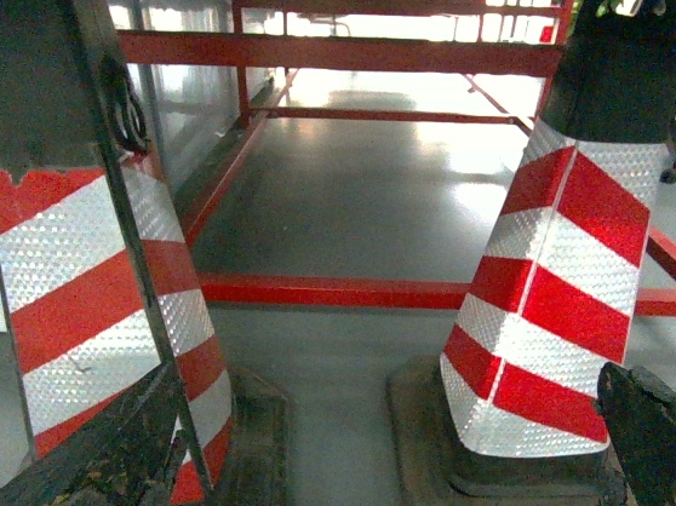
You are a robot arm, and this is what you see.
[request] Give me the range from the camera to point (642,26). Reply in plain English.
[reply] About 18.0 inches from the camera.
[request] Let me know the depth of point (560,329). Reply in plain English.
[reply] The depth is 22.1 inches.
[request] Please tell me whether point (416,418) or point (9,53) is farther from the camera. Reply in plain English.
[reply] Point (416,418), by depth.
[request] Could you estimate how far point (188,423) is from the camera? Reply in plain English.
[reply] 20.1 inches or so.
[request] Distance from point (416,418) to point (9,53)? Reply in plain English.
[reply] approx 27.0 inches
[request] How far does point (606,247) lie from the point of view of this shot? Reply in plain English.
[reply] I'd estimate 20.6 inches.
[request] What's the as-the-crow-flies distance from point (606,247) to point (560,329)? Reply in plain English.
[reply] Around 4.3 inches.
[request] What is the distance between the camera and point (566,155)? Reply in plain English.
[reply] Approximately 19.5 inches.
